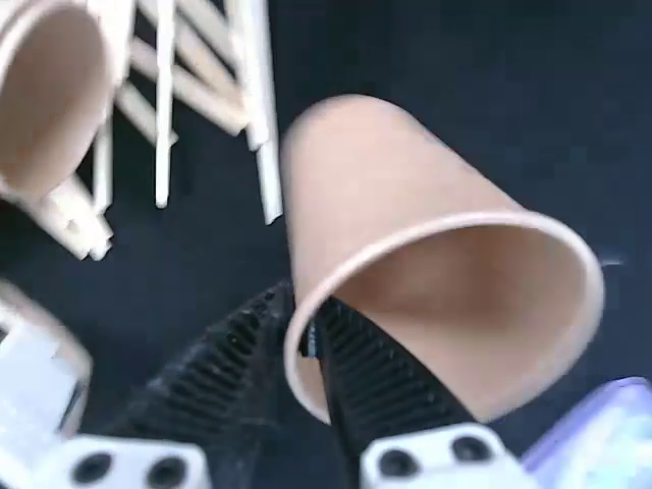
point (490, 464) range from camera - 75 millimeters
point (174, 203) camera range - 242 millimeters
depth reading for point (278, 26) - 230 millimeters
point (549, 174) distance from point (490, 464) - 261 millimeters
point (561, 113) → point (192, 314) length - 252 millimeters
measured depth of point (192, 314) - 261 millimeters
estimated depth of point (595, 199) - 311 millimeters
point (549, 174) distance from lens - 296 millimeters
